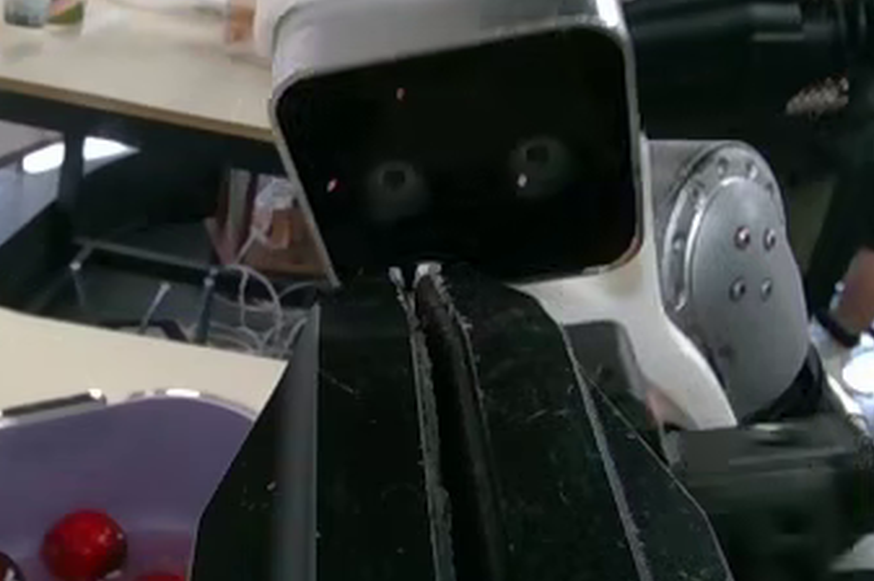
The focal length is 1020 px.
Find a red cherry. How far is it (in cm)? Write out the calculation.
Pixel: (86, 545)
Opposite edges: (42, 547), (125, 547)
Size in the image = 125 - 42 = 83 px
Real size: about 3.2 cm
Depth = focal length * real size / size in the image = 1020 * 3.2 / 83 = 39.3 cm
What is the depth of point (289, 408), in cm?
7.2
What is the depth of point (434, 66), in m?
0.12
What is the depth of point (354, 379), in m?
0.07
